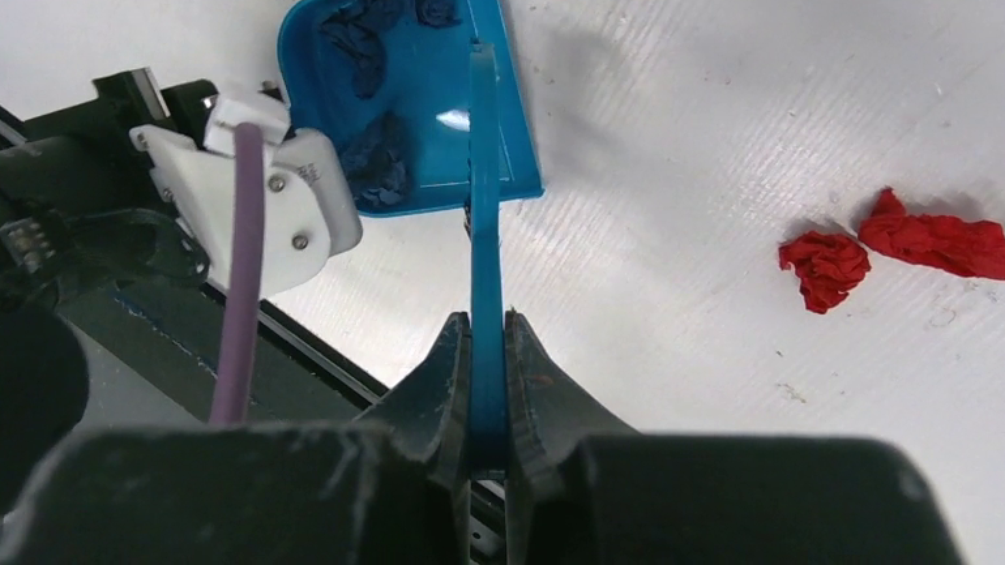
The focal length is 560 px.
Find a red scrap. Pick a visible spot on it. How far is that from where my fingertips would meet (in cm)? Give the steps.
Where the fingertips would meet: at (484, 316), depth ≈ 14.9 cm
Red scrap: at (826, 257), depth ≈ 24.5 cm
Forward = object depth − fingertip depth = 24.5 − 14.9 = 9.6 cm
Right of the fingertips ≈ 15.0 cm
Down from the fingertips ≈ -1.4 cm
Distance = √(forward² + right² + down²) = √(9.6² + 15.0² + (-1.4)²) = 17.9 cm
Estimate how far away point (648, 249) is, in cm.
29.3
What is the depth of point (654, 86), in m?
0.264
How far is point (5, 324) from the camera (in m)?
0.127
